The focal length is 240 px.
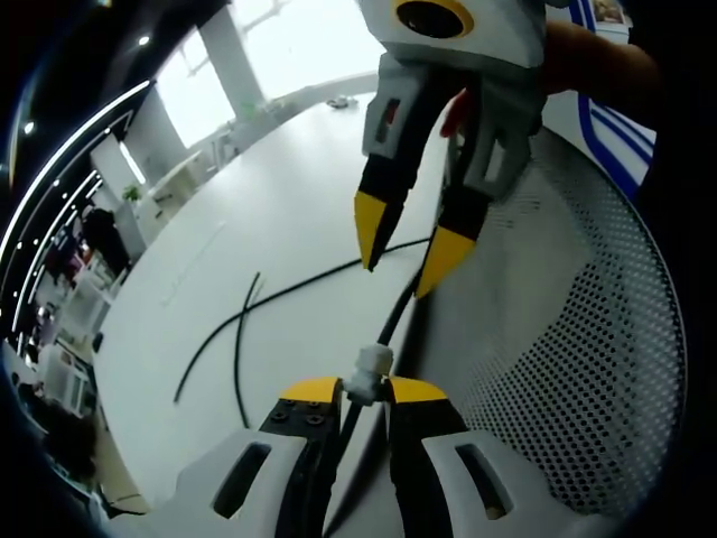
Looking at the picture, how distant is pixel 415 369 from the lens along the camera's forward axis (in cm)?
25.2

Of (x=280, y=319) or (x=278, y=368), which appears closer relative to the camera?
(x=278, y=368)

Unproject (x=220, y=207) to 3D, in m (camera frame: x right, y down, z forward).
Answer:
(-0.494, -0.220, 0.701)

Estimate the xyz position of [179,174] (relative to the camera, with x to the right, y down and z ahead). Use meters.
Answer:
(-2.417, -1.283, 2.270)

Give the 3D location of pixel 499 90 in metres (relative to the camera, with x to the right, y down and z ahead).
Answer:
(0.060, -0.079, 0.068)

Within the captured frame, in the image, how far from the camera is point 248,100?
206.9cm

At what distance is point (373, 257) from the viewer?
0.465ft

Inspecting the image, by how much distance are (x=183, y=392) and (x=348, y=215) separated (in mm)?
462

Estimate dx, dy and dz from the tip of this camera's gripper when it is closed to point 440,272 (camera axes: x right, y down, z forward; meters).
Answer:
(0.037, -0.058, 0.001)

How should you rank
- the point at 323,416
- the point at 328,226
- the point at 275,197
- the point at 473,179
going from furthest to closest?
the point at 275,197 > the point at 328,226 > the point at 473,179 > the point at 323,416

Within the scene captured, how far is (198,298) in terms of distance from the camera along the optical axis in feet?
1.39

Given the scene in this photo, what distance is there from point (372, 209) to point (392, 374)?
0.20 m

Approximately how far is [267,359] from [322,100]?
101.22 inches

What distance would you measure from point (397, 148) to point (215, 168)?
2.15 m

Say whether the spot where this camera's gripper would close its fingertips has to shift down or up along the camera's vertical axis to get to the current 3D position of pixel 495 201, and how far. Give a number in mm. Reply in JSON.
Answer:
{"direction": "up", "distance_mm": 90}

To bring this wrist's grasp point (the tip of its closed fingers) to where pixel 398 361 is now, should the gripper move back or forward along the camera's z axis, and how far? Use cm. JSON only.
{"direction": "forward", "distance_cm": 14.4}

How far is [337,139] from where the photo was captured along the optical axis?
0.80 m

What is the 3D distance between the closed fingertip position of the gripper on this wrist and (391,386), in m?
0.02

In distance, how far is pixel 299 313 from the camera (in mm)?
337

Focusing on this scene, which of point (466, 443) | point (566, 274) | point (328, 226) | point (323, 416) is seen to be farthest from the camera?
point (328, 226)

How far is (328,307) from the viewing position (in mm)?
332

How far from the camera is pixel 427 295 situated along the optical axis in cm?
30.6

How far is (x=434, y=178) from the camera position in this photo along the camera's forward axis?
0.47 m

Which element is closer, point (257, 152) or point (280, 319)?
point (280, 319)

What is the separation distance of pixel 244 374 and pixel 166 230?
0.96 m

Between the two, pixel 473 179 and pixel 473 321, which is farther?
pixel 473 321

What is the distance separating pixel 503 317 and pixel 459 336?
64mm
